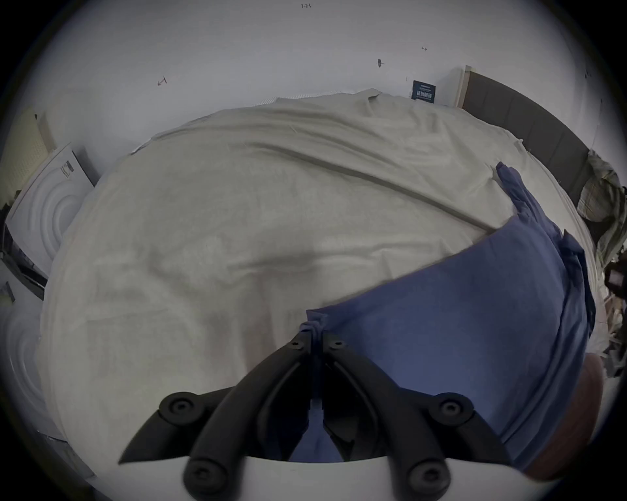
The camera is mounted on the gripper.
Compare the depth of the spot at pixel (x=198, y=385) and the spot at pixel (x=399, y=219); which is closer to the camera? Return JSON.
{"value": "spot at pixel (x=198, y=385)"}
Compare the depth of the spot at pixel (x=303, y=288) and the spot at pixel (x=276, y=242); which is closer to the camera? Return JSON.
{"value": "spot at pixel (x=303, y=288)"}
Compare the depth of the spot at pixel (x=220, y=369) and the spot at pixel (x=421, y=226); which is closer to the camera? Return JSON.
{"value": "spot at pixel (x=220, y=369)"}
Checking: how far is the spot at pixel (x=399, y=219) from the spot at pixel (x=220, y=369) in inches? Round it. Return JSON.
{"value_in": 8}
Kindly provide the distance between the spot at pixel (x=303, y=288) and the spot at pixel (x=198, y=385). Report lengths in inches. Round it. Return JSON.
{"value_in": 4}
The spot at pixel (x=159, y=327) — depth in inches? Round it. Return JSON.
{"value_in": 5}
